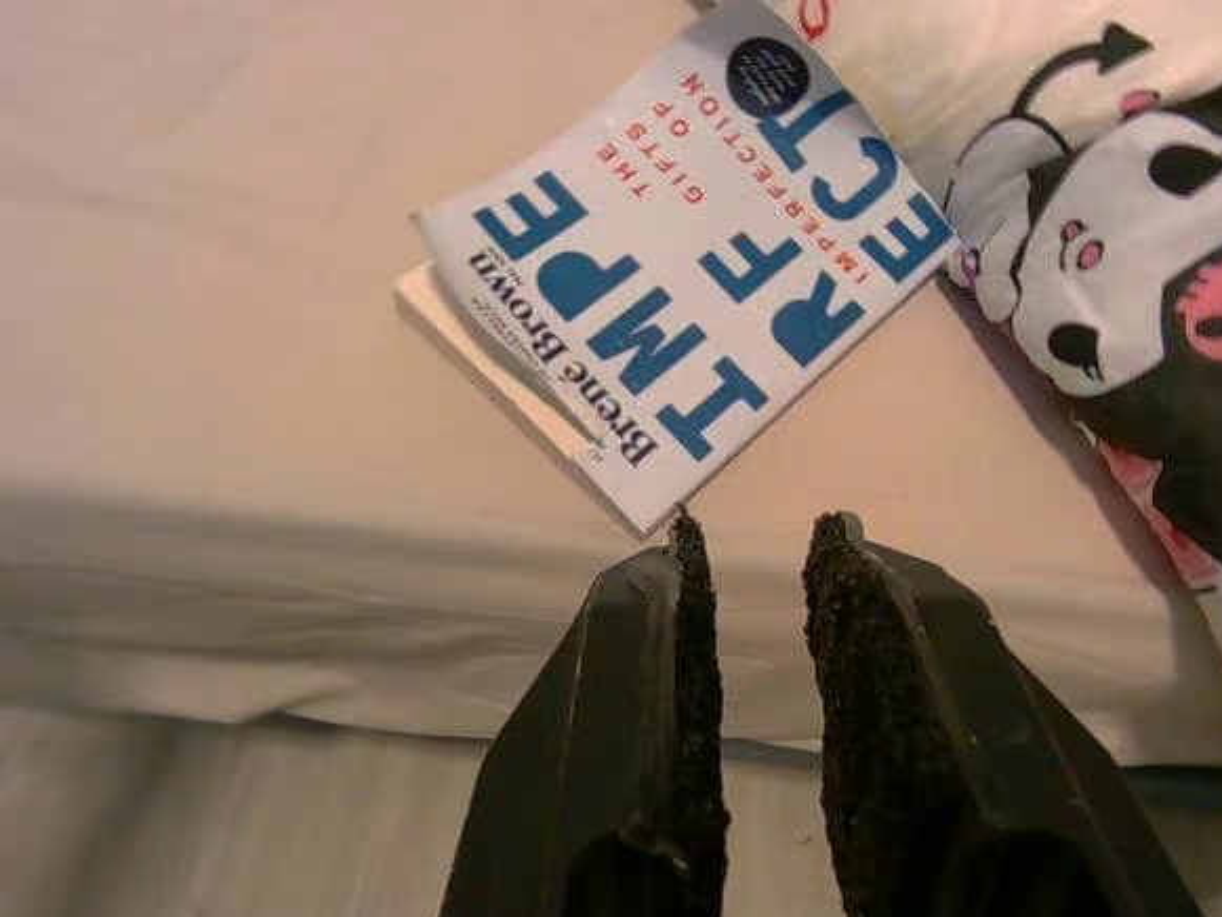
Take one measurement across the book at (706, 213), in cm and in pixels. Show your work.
True size: about 18.5 cm
Opposite edges: (501, 402), (844, 88)
Apparent size = sqrt((844 - 501)^2 + (402 - 88)^2) = 465 px
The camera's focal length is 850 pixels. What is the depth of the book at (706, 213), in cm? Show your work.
Distance from the camera = focal length * true size / apparent size = 850 * 18.5 / 465 = 33.8 cm
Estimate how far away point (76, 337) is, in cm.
33.1
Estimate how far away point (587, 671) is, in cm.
7.2
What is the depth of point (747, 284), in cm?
33.0
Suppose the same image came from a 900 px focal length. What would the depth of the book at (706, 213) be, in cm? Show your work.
Distance from the camera = focal length * true size / apparent size = 900 * 18.5 / 465 = 35.8 cm
